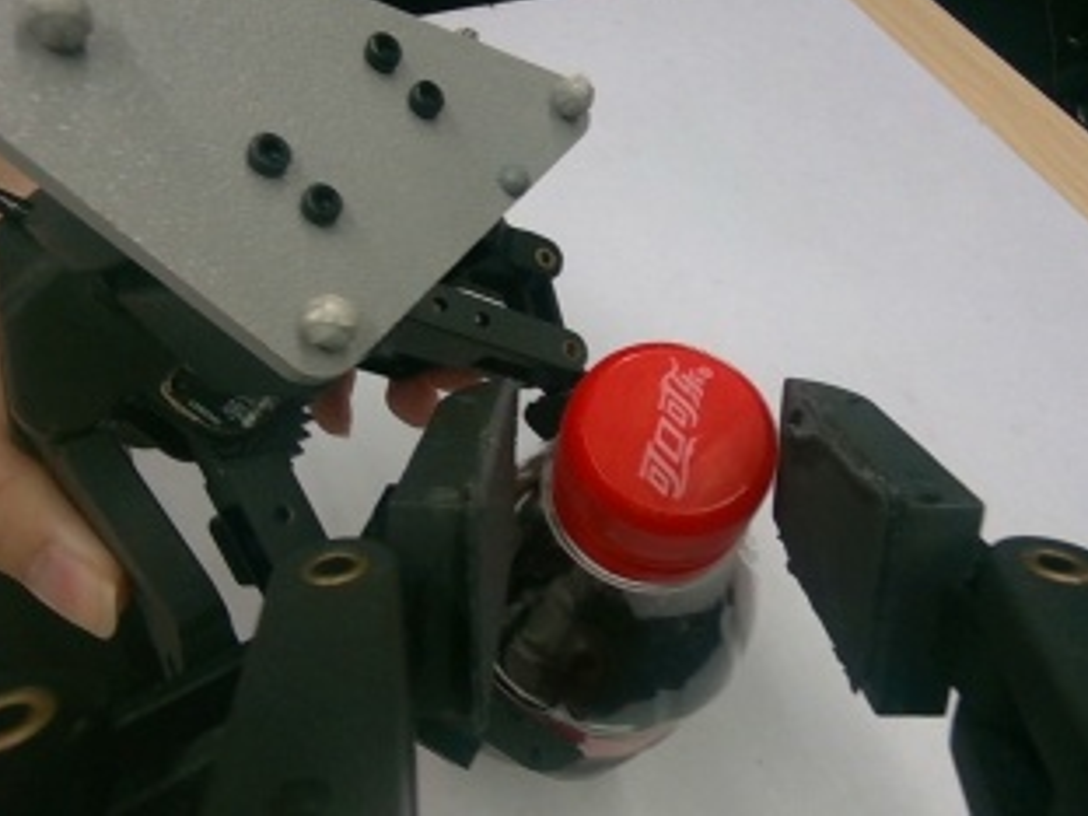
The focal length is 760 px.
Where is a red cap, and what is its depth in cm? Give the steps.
Position in the image: (662, 453)
Opposite edges: (596, 570), (718, 357)
Span in pixels = √((718 − 596)² + (570 − 357)²) = 245 px
Physical span ≈ 3.8 cm
Distance = focal length × physical span / span in pixels = 760 × 3.8 / 245 = 11.8 cm
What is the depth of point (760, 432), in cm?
11.7
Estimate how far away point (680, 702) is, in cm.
14.0
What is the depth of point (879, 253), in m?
0.40
